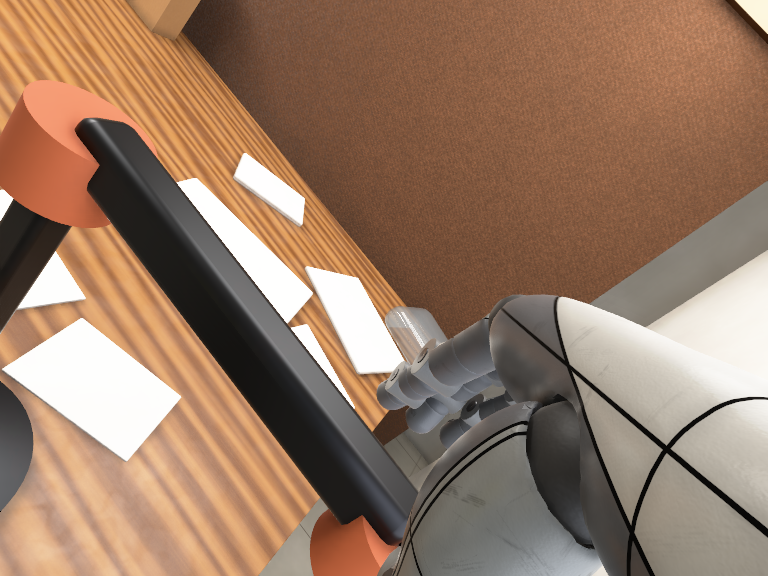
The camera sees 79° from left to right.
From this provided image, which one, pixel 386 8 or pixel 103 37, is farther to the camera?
pixel 386 8

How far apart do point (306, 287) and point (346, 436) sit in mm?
1121

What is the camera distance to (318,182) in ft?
6.936

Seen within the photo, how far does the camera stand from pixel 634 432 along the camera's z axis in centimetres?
6.5

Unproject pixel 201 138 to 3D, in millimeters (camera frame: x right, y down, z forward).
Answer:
(-612, -502, 1552)

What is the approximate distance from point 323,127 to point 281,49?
39.6 cm

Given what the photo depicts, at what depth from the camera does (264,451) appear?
0.915m

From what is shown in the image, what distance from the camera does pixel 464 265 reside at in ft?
6.398

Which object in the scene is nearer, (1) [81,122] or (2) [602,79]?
(1) [81,122]

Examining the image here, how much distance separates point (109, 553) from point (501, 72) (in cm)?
183.8

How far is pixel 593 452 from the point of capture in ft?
0.231

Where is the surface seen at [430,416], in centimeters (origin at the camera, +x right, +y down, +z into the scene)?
(2.1, 5.9, 21.4)

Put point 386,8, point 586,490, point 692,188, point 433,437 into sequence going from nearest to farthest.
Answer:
1. point 586,490
2. point 692,188
3. point 386,8
4. point 433,437

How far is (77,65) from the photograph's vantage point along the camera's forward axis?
129.5 centimetres

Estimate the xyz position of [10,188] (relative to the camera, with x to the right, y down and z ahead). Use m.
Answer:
(-0.257, -0.069, 0.319)

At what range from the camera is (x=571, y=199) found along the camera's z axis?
5.783ft

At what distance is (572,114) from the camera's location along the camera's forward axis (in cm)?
171.0

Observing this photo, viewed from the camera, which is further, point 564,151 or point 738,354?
point 564,151

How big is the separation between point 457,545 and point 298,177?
1980 millimetres

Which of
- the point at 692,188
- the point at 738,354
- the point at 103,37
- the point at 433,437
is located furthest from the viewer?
the point at 433,437

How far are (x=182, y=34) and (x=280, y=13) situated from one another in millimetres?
442

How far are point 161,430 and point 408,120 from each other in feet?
5.086

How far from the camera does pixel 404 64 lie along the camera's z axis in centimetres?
188.8
